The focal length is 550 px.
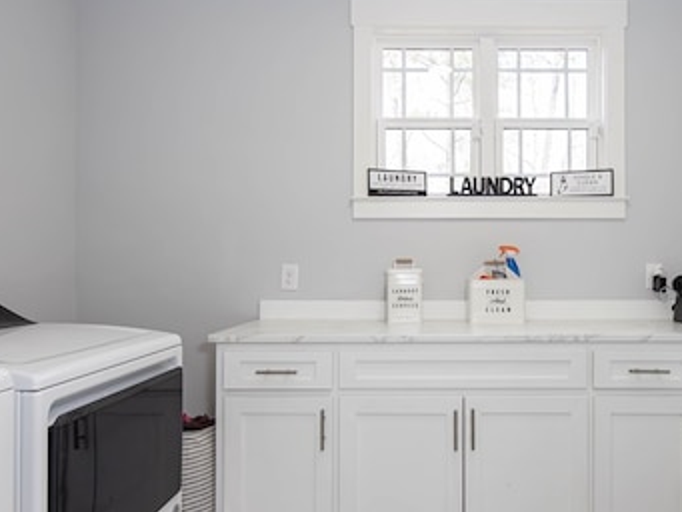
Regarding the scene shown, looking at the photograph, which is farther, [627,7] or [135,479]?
[627,7]

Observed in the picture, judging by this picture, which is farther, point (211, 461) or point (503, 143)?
point (503, 143)

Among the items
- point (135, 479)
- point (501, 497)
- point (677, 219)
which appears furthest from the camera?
point (677, 219)

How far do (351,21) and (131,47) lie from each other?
3.43 feet

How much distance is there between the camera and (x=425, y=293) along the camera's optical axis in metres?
2.58

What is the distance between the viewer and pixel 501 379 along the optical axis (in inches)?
77.6

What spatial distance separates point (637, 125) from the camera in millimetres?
2478

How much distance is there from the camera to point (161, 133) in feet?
9.16

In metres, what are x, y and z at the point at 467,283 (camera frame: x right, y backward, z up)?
(0.61, -2.55, -0.13)

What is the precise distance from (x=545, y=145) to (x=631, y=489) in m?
1.63

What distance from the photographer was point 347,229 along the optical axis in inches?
104

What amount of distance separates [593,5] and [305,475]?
2465mm

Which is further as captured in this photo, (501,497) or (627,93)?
(627,93)

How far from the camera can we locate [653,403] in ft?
6.13

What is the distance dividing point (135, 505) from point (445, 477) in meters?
1.04

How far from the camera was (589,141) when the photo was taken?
2.60 meters

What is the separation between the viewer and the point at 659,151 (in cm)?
245

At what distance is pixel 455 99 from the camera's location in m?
2.72

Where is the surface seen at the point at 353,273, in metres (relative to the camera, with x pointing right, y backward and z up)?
(0.07, -2.63, -0.09)

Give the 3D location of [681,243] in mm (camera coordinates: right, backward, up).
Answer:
(1623, -2398, 66)

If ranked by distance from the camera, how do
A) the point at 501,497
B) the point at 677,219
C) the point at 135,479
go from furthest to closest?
1. the point at 677,219
2. the point at 501,497
3. the point at 135,479

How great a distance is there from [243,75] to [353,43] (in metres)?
0.54

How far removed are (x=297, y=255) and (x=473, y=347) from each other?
103 cm
